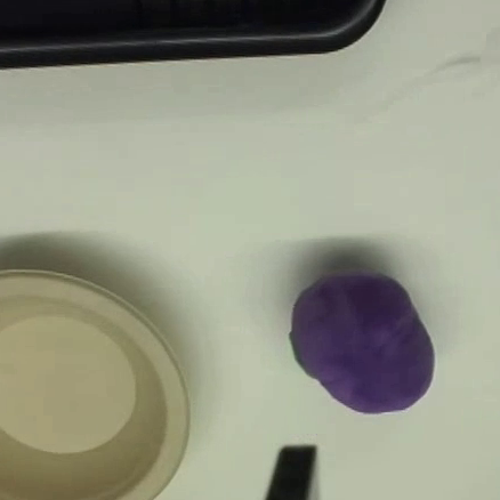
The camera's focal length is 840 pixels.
Which one is physically more compact, the purple grape toy or the beige bowl at [39, 402]? Return JSON.
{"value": "purple grape toy"}
Work out the camera-relative left/right, up/down and forward/back move that takes the beige bowl at [39, 402] to the spot where the purple grape toy at [359, 333] is. [mm] Use signs: + is right and down and forward. Return JSON.
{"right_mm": 187, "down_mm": -37, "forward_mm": -60}
